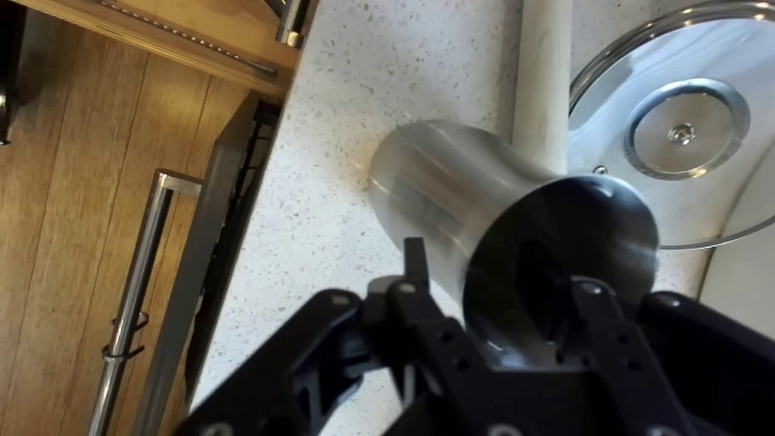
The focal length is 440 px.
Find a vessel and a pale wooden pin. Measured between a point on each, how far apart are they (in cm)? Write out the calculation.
Vessel: at (444, 176), depth: about 19.8 cm
Pale wooden pin: at (542, 91), depth: about 27.4 cm
Offset in the image plane: about 9.2 cm
Depth offset = 27.4 - 19.8 = 7.6 cm
Total distance = sqrt(offset in the image plane^2 + depth offset^2) = sqrt(9.2^2 + 7.6^2) = 11.9 cm
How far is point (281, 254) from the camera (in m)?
0.295
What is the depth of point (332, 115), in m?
0.276
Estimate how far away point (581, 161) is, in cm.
32.1
